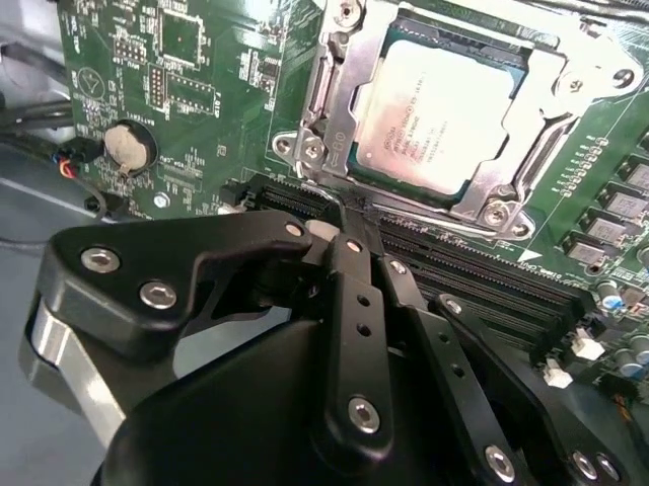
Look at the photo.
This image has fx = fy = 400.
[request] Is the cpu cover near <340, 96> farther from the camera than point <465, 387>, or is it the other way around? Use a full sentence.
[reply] When the cpu cover near <340, 96> and point <465, 387> are compared by camera distance, the farther is the cpu cover near <340, 96>.
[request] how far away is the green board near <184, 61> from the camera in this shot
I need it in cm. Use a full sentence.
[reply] The range from the camera to the green board near <184, 61> is 14.7cm.
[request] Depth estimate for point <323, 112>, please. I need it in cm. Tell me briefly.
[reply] Point <323, 112> has a depth from the camera of 13.7cm.
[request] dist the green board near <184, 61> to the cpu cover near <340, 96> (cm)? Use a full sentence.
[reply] distance from the green board near <184, 61> to the cpu cover near <340, 96> is roughly 6.1cm
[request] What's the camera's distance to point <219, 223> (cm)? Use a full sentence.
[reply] The distance from the camera to point <219, 223> comes out to 9.7cm.
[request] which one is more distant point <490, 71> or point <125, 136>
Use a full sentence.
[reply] Between point <490, 71> and point <125, 136>, the one lying at greater depth is point <125, 136>.
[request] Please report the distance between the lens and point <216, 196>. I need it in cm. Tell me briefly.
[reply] The scene depth at point <216, 196> is 17.7cm.
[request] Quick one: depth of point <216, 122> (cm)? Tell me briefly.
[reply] Point <216, 122> appears at a camera distance of 15.7cm.
